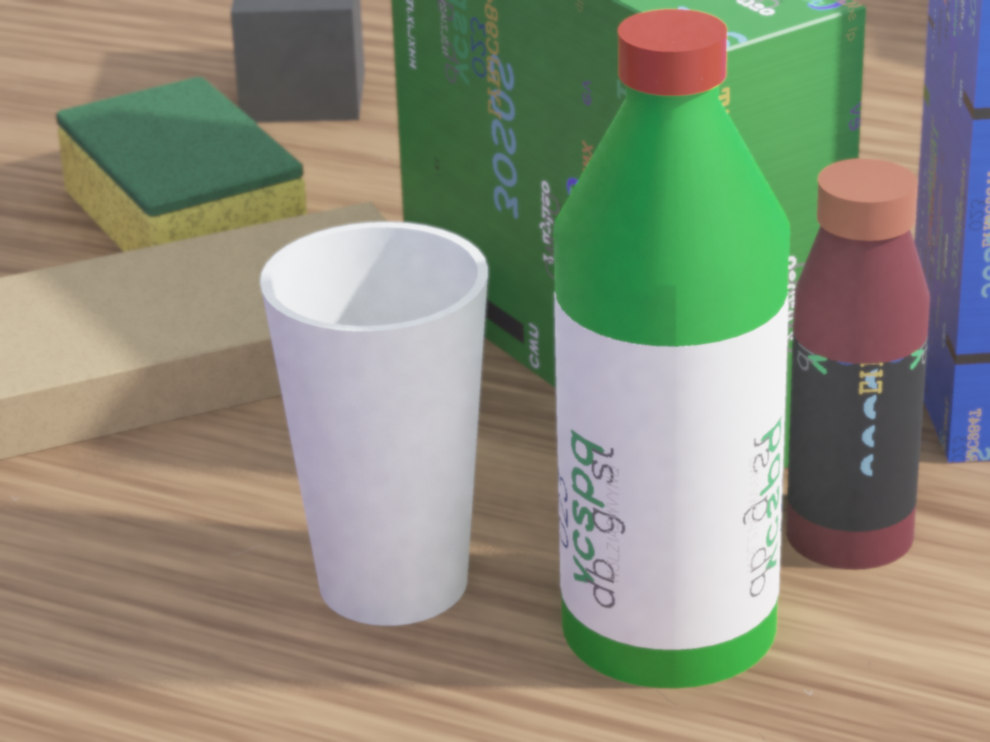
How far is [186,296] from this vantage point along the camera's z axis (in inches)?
36.89

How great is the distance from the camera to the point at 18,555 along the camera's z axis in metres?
0.840

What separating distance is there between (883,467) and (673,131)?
0.528 ft

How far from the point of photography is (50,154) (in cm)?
110.6

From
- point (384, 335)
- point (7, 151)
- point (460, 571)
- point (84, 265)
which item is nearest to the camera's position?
point (384, 335)

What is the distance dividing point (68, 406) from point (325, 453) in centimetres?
16.0

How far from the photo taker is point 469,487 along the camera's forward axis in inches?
31.13

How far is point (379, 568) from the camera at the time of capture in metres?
0.786

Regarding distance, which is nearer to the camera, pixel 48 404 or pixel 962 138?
pixel 962 138

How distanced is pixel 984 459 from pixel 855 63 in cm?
15.3

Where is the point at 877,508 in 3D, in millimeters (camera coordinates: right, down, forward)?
(122, 44, 806)

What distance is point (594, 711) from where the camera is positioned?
759mm

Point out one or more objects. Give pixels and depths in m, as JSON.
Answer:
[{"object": "sponge", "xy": [175, 166], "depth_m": 1.006}, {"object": "bottle", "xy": [858, 372], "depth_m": 0.780}]

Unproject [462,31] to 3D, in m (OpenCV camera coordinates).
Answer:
(-0.012, -0.121, 0.897)

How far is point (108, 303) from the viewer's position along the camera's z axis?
0.934 m

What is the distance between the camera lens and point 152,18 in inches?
48.66

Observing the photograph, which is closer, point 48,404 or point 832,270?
point 832,270

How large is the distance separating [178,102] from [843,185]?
15.00 inches
